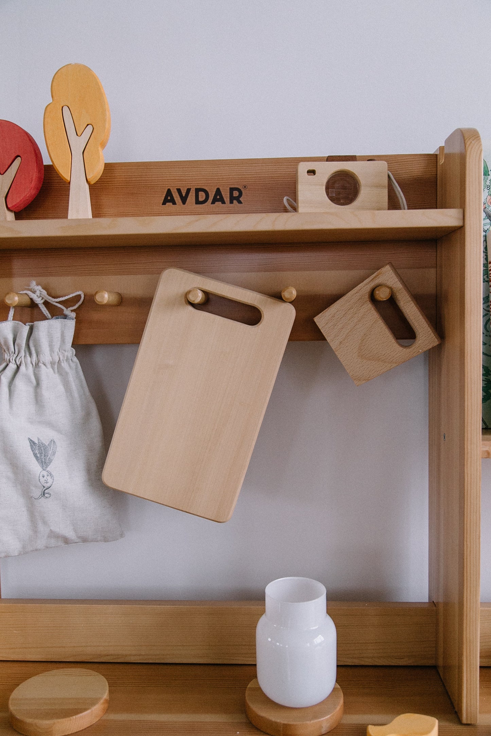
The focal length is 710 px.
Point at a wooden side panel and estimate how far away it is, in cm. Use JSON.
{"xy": [456, 429], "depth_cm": 75.5}
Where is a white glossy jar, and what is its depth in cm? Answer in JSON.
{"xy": [295, 644], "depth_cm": 74.5}
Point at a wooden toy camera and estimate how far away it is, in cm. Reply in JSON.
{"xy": [342, 185], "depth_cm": 79.9}
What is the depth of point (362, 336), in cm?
81.1
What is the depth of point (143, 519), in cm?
91.2
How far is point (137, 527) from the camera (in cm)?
91.3
